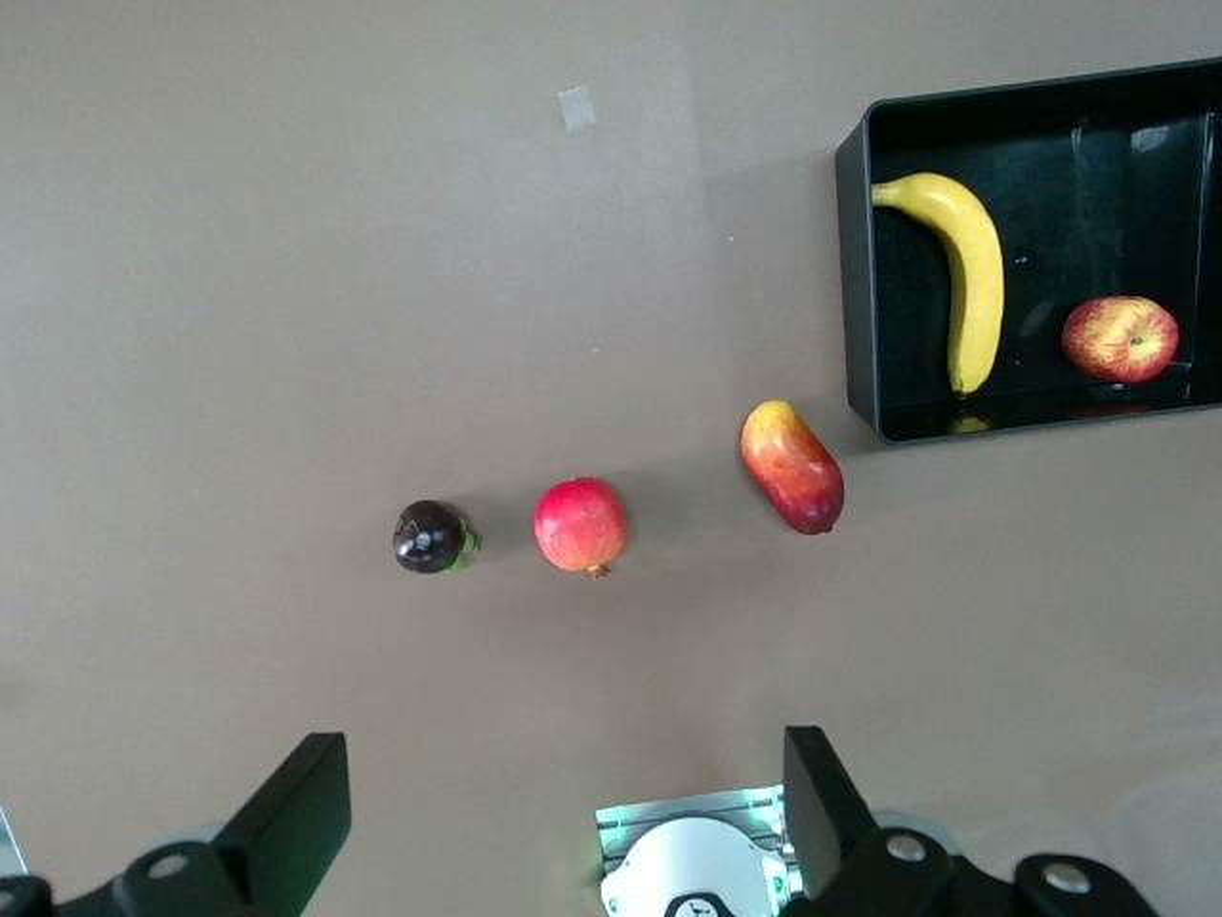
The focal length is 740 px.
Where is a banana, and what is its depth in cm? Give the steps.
Position in the image: (978, 266)
Opposite edges: (917, 174), (994, 357)
Size in pixels = sqrt((994 - 917)^2 + (357 - 174)^2) = 199 px
True size ≈ 15.9 cm
Depth = focal length * true size / size in pixels = 740 * 15.9 / 199 = 59.1 cm
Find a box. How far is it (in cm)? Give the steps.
Position in the image: (852, 287)
Opposite edges: (1017, 85), (1057, 424)
Size in pixels = sqrt((1057 - 1017)^2 + (424 - 85)^2) = 341 px
True size ≈ 24.8 cm
Depth = focal length * true size / size in pixels = 740 * 24.8 / 341 = 53.8 cm
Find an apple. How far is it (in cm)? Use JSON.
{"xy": [1117, 337], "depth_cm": 56.9}
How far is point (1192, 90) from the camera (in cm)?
55.2
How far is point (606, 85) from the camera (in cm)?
58.3
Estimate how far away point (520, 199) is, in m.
0.602
